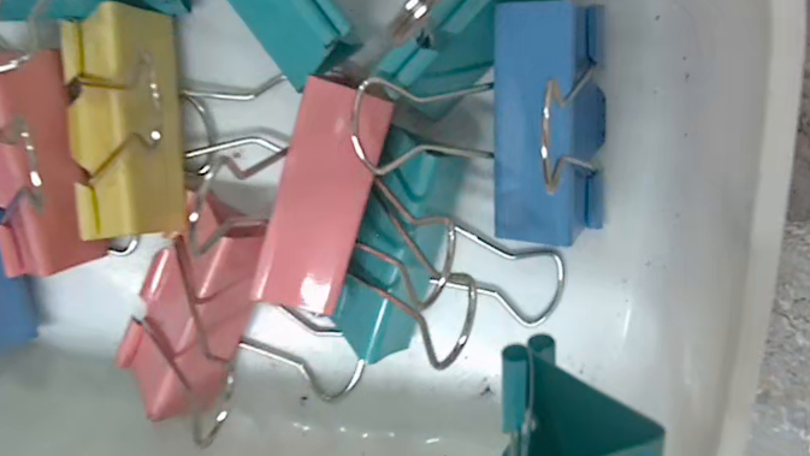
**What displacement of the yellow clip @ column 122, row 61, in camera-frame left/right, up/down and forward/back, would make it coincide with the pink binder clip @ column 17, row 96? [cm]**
left 2.7 cm, down 0.7 cm, forward 0.4 cm

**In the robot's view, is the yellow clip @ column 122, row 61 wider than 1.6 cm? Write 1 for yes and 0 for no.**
1

